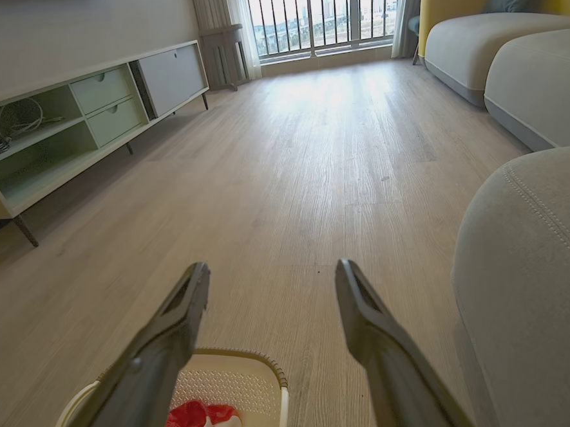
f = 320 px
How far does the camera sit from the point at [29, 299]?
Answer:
The camera is 35.5 inches from the point at [29, 299].
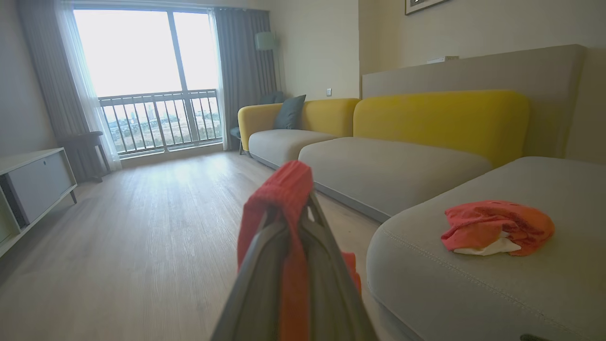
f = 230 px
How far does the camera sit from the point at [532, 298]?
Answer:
The camera is 14.8 inches from the point at [532, 298].
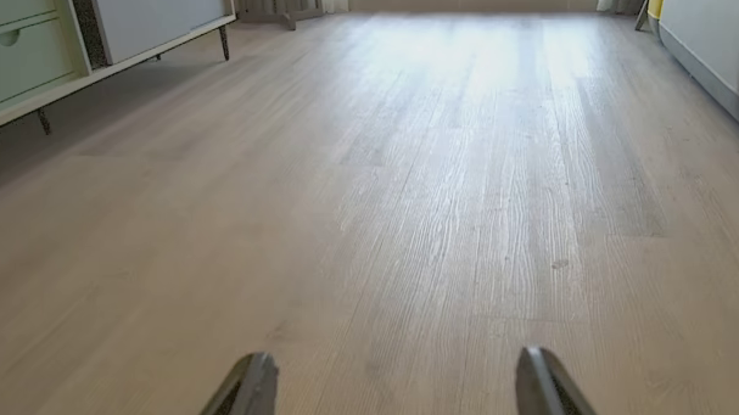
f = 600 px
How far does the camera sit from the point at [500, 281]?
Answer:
The camera is 39.6 inches from the point at [500, 281].
